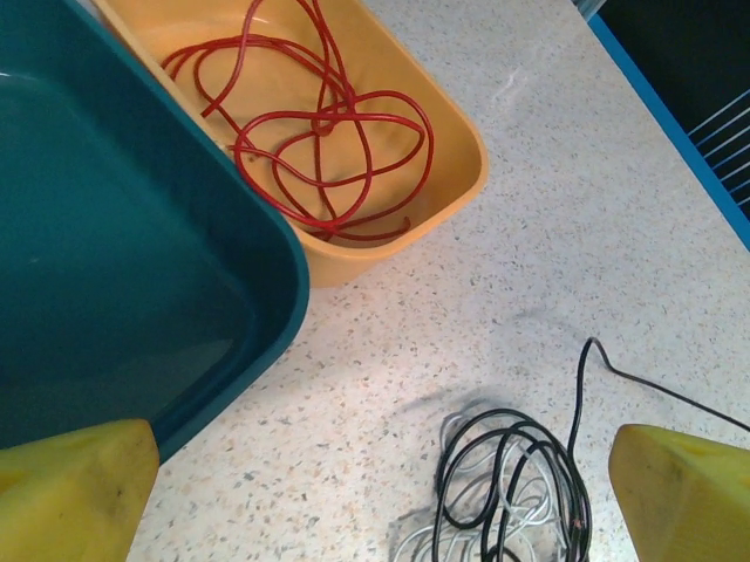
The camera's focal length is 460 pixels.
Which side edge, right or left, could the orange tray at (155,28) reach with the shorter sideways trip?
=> left
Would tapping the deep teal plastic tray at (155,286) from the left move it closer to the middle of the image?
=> yes
